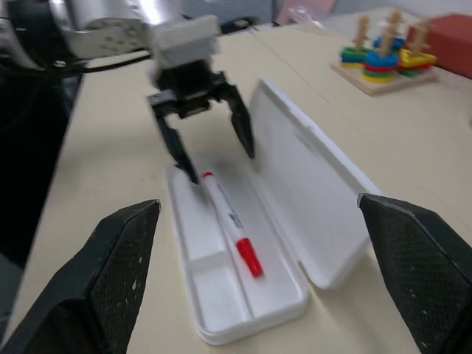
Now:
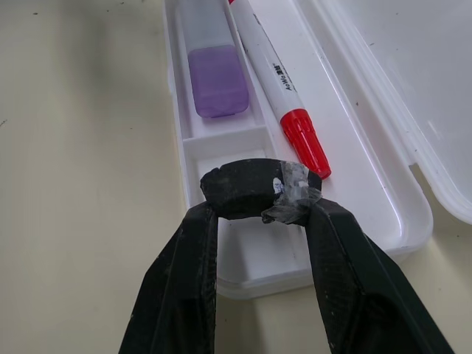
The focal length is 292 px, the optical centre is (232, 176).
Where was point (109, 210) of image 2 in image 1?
hidden
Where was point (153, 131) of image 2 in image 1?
[161, 249]
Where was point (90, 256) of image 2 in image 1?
hidden
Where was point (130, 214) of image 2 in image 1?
[152, 301]
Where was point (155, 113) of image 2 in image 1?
[162, 238]
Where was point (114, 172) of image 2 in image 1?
hidden
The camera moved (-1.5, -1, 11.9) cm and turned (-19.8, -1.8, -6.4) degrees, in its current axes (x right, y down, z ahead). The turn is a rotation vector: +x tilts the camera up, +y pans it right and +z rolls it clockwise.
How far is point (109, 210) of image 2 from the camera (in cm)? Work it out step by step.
In image 1: hidden, so can't triangulate
Estimated depth ≈ 14.4 cm
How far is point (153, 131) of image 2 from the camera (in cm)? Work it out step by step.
In image 1: (161, 249)
Lens distortion: small
With the camera's turn undone = (161, 249) rotated by (19.8, 1.8, 6.4) degrees = (170, 139)
Disparity in x = 170 − 153 = 17 px
Pixels from centre = 170 − 232 = -62 px
Depth = (focal length × move right − pixels from centre × move ahead) / disparity = (292 × (-1.5) − (-62) × 11.9) / 17 = (-438 − (-737.8)) / 17 = 299.8 / 17 = 17.6 cm
